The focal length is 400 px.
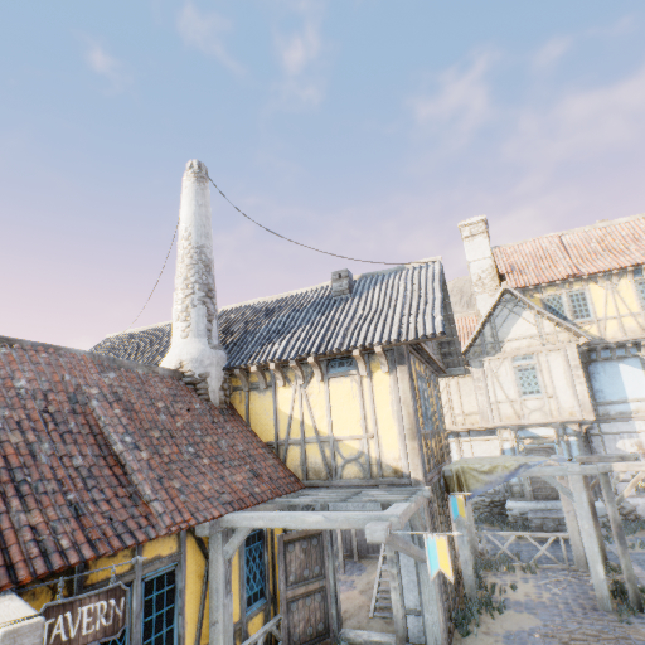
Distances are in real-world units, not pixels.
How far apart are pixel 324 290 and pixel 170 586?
354 inches

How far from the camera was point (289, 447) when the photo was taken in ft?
31.1

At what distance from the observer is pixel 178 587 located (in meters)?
5.72

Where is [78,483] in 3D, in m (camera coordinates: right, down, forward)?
(-3.07, 2.02, 4.90)

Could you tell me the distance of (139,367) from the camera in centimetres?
832

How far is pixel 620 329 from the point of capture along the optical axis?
55.7ft

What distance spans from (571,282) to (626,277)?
6.57 ft

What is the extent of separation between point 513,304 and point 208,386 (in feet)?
47.8

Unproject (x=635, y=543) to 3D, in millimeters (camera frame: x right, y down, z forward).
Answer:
(10190, 7243, 13524)

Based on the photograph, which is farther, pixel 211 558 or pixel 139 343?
pixel 139 343

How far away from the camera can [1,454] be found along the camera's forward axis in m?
4.44

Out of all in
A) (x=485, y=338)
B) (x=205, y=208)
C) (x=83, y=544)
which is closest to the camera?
(x=83, y=544)

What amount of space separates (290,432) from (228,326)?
461 cm

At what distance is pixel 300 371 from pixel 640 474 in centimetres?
797

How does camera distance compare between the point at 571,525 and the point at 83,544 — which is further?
the point at 571,525

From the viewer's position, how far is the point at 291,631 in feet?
25.1

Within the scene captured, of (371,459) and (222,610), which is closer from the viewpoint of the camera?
(222,610)

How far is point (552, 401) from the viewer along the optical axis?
1686cm

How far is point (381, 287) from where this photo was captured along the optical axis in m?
11.6

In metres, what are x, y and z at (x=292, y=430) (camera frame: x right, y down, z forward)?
(-0.73, 2.58, 9.54)

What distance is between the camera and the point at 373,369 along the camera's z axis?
9160mm

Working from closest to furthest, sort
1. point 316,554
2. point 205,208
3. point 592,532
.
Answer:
1. point 316,554
2. point 592,532
3. point 205,208

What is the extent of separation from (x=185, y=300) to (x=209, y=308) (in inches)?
24.9
